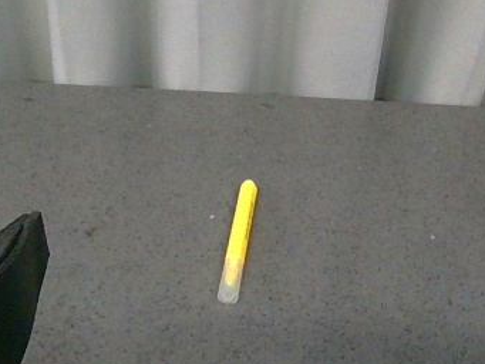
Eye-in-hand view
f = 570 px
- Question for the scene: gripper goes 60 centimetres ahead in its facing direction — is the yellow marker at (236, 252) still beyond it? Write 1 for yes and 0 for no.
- 0
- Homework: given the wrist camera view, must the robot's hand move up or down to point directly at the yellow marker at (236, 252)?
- Down
